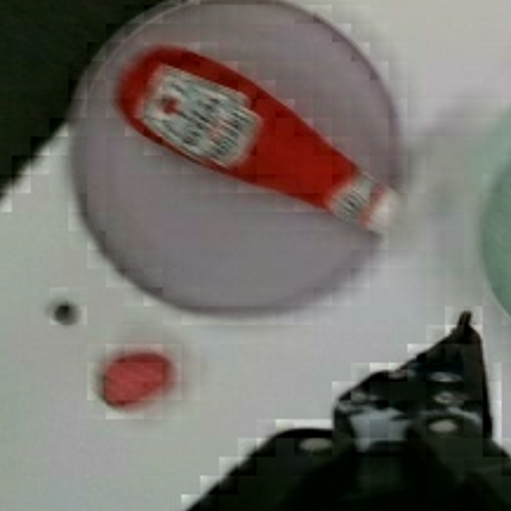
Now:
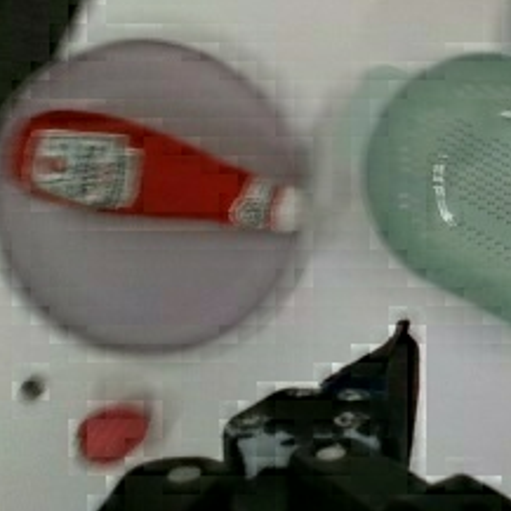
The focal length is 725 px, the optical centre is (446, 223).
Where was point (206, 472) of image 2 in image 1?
on the gripper
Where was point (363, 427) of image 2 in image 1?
on the gripper
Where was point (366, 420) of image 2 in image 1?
on the gripper
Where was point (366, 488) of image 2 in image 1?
on the gripper
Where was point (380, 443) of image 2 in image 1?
on the gripper
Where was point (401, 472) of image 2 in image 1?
on the gripper
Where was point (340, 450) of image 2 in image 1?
on the gripper
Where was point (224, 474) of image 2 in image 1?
on the gripper
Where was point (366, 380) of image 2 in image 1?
on the gripper
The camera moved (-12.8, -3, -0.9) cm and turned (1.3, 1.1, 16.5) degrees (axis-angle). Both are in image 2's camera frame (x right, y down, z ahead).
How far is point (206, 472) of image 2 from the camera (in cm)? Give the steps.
Match in image 1: it moves with the camera, so can't triangulate
Estimated depth ≈ 9.6 cm
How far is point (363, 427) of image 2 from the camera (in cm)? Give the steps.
Match in image 1: it moves with the camera, so can't triangulate
Estimated depth ≈ 11.2 cm
